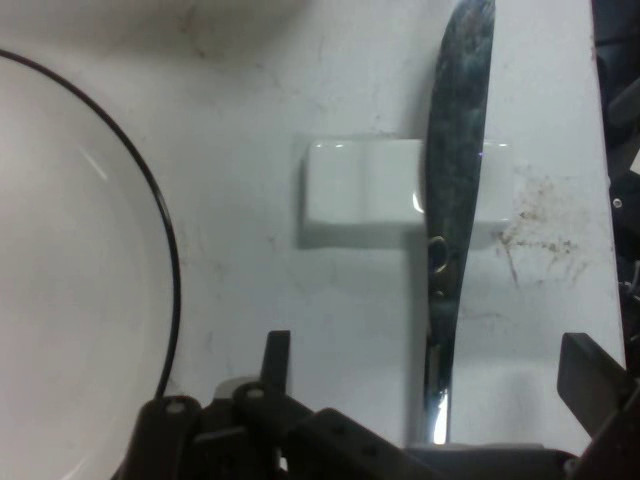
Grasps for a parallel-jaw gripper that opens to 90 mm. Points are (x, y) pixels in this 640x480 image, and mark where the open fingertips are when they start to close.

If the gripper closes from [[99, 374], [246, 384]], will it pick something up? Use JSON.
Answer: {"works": true}

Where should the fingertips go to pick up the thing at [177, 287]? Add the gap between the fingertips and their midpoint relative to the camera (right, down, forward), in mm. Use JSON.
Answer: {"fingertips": [[148, 316], [221, 321]], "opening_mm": 25, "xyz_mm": [-47, 28, 209]}

